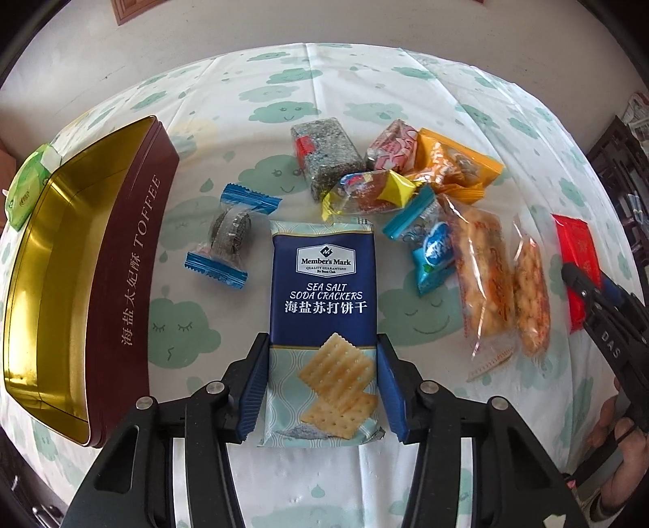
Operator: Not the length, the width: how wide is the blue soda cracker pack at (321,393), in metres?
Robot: 0.049 metres
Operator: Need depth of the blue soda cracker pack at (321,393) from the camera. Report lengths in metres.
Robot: 0.103 metres
